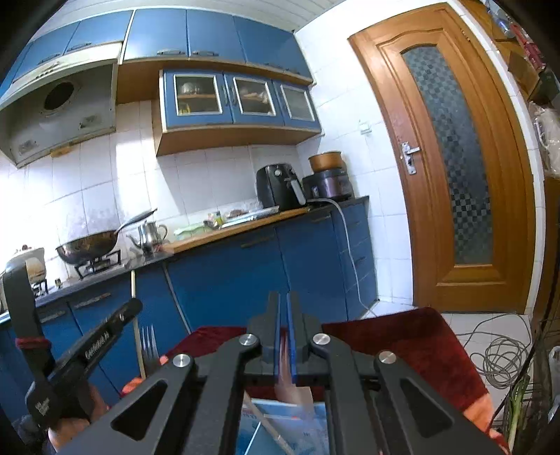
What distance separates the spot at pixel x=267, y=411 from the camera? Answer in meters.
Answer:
Approximately 0.141m.
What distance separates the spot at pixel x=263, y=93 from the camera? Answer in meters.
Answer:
Approximately 1.102m.
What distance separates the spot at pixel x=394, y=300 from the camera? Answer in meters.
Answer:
Approximately 1.380m.
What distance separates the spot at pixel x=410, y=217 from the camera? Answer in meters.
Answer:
Approximately 1.077m.
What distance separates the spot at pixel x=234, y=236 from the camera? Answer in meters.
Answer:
Approximately 0.773m.
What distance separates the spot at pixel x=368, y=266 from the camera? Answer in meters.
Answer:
Approximately 1.369m.
